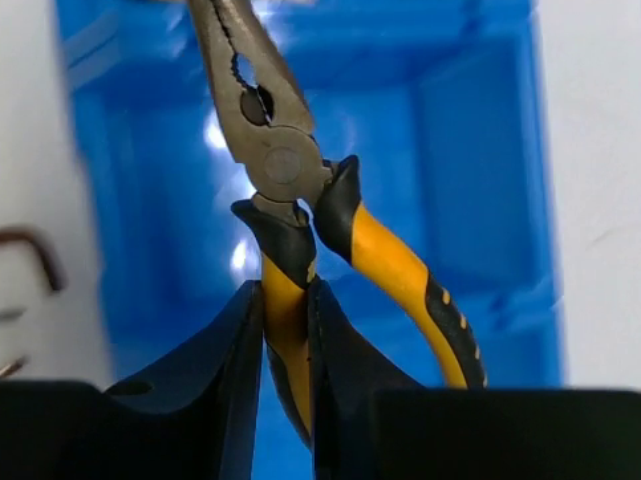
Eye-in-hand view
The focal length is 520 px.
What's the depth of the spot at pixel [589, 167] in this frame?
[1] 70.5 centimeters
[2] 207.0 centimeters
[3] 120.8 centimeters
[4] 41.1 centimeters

[4] 41.1 centimeters

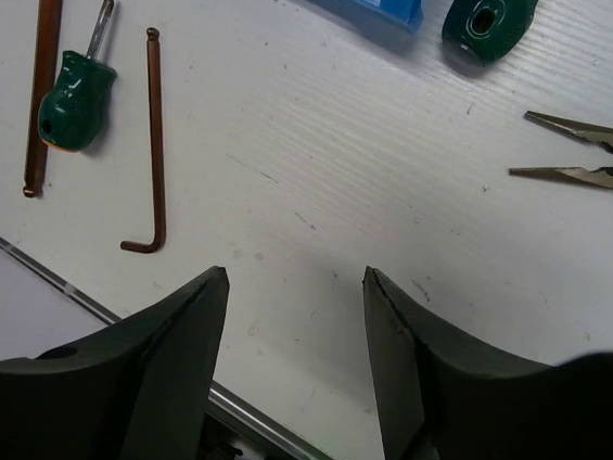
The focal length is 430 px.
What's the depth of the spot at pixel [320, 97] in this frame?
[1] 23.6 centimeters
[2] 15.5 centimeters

[1] 23.6 centimeters

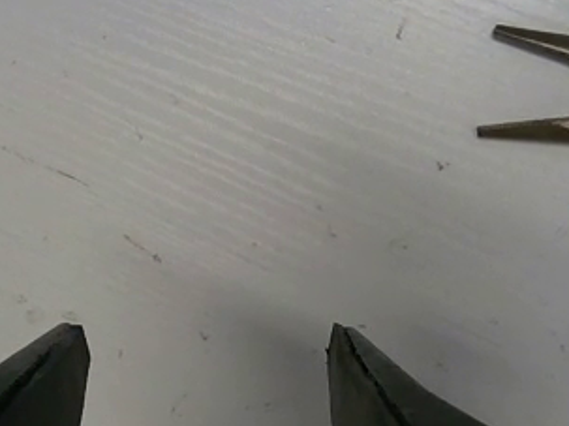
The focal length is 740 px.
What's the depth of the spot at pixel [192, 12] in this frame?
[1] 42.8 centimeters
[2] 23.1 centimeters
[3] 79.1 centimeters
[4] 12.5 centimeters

[2] 23.1 centimeters

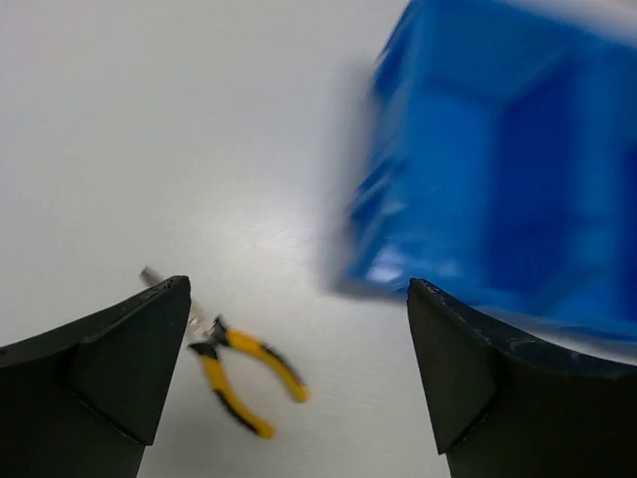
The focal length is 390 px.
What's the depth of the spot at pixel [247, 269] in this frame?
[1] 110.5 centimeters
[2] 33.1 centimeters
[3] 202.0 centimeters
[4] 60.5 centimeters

[2] 33.1 centimeters

